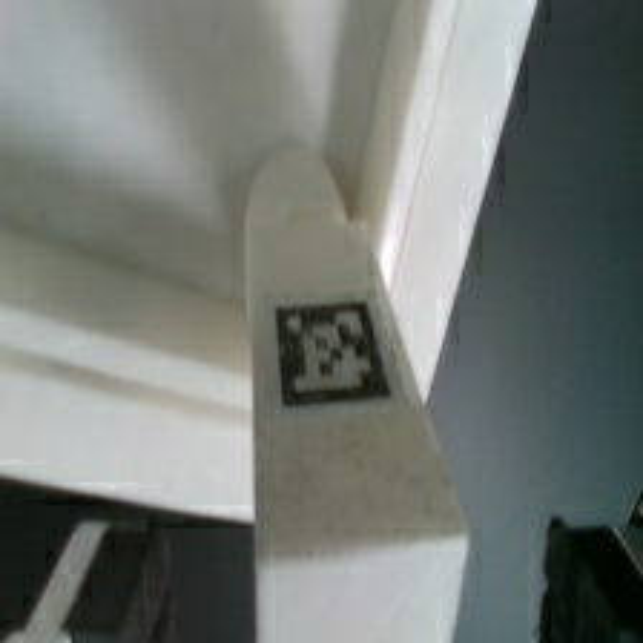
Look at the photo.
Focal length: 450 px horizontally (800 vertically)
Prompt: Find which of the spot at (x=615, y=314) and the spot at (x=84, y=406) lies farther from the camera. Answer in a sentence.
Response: The spot at (x=615, y=314) is deeper.

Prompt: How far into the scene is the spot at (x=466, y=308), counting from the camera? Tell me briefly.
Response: Approximately 17.7 cm.

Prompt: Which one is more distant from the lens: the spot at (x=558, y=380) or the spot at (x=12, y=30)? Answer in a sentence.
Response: The spot at (x=558, y=380) sits farther back.

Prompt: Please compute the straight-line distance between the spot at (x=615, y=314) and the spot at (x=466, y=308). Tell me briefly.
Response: 7.0 cm

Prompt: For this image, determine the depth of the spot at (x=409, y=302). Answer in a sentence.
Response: The depth is 13.7 cm.

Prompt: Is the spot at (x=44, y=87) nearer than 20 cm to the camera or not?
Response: yep

